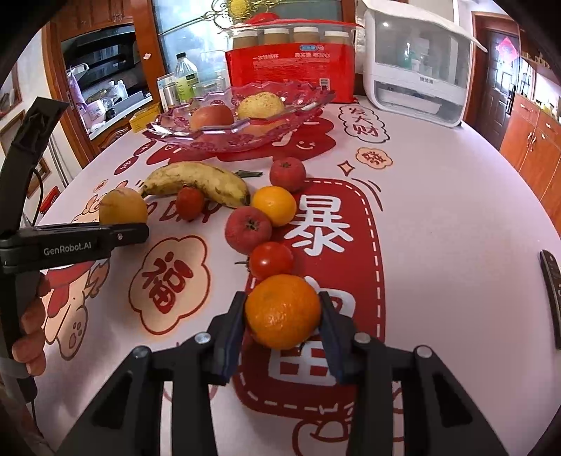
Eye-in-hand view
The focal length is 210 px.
### Is it true or false that the yellow fruit at (123, 205) lies on the side of the banana opposite the right?
A) false
B) true
B

### If the robot pushed the orange at (283, 309) sideways toward the yellow fruit at (123, 205), would it push to the right or left, as seen by the camera?
A) right
B) left
B

### In a depth image where larger numbers mean farther from the camera, which would have the smaller value, the orange at (283, 309) or the apple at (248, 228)?
A) the orange
B) the apple
A

### If a sensor reports each object's distance from the lens in meters, which reading would be higher, the apple or the orange at (283, 309)?
A) the orange
B) the apple
B

### Viewing this photo on a small screen that starts at the top and scrolls down, which of the orange at (283, 309) or the banana comes into view last?
A) the orange
B) the banana
A

